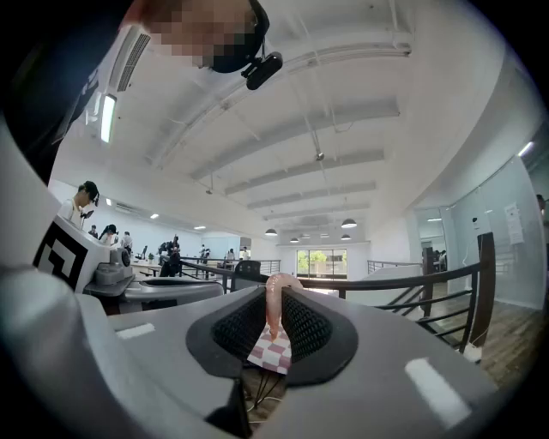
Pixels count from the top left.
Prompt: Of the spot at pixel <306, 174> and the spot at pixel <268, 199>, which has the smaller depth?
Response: the spot at pixel <306, 174>

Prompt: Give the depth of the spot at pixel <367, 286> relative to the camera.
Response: 0.84 m

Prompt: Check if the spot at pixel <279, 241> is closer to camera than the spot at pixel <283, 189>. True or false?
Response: false

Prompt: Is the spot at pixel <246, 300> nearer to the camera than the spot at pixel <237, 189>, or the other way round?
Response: the spot at pixel <246, 300>

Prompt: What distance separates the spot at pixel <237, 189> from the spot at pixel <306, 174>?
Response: 2.51 m

